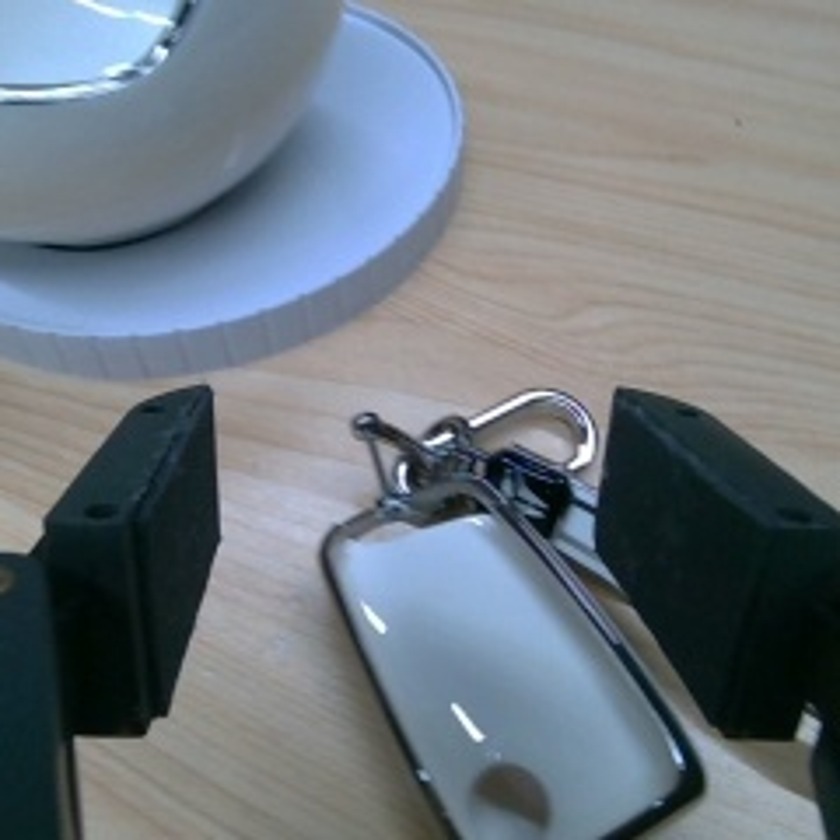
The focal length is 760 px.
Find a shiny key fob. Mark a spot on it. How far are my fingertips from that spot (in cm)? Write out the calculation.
Where the fingertips would meet: pixel (409, 464), depth ≈ 11.2 cm
Shiny key fob: pixel (544, 740), depth ≈ 11.7 cm
Ahead = object depth - fingertip depth = 11.7 - 11.2 = 0.5 cm
Right of the fingertips ≈ 2.1 cm
Down from the fingertips ≈ 4.3 cm
Total distance = √(ahead² + right² + down²) = √(0.5² + 2.1² + 4.3²) = 4.8 cm
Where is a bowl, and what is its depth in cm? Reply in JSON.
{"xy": [43, 120], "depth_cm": 13.6}
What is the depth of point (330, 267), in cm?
18.5
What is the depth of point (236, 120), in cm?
15.7
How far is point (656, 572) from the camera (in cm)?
9.1
